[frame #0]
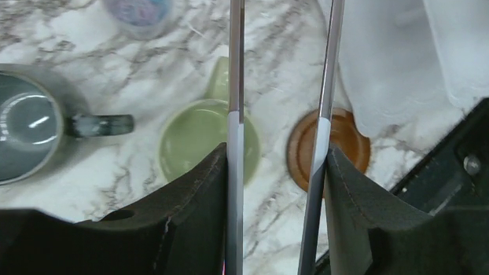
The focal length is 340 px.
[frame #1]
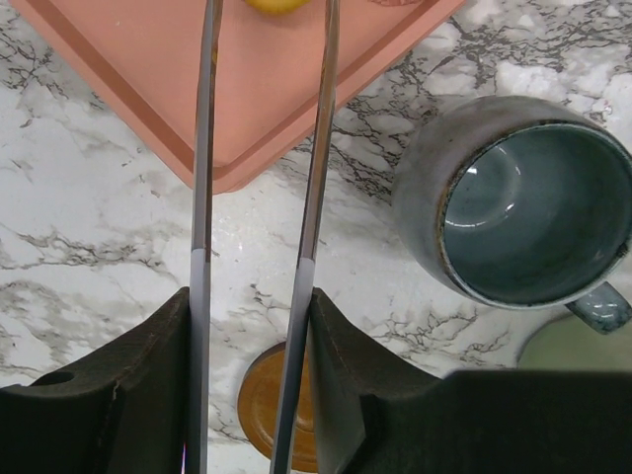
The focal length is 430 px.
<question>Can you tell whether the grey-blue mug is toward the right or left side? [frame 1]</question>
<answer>right</answer>
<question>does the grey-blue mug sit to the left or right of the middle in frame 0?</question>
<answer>left</answer>
